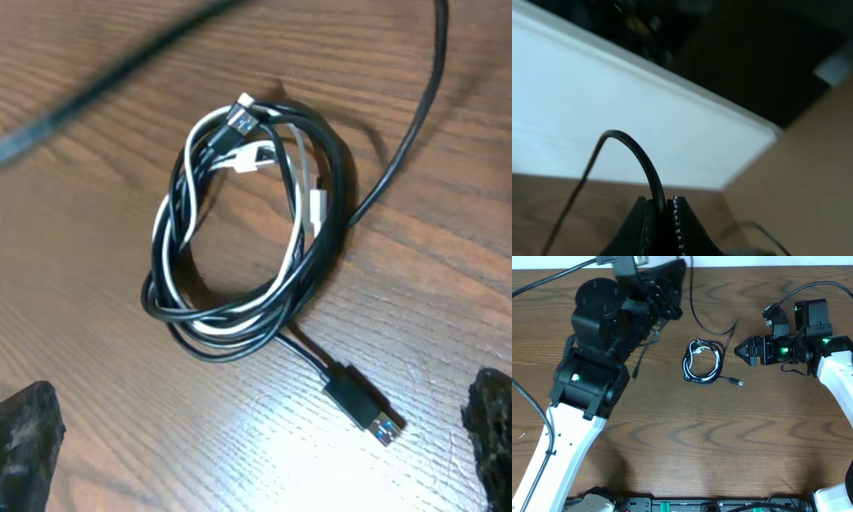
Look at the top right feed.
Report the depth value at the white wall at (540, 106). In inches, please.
Around 17.2 in.
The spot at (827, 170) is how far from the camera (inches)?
It's roughly 32.2 in from the lens.
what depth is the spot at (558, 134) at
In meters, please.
Approximately 0.500 m.
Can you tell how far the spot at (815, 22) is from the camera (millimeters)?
The camera is 834 mm from the spot at (815, 22).
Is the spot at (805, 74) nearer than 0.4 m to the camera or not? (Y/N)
N.
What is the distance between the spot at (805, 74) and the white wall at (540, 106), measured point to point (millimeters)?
I get 891 mm.
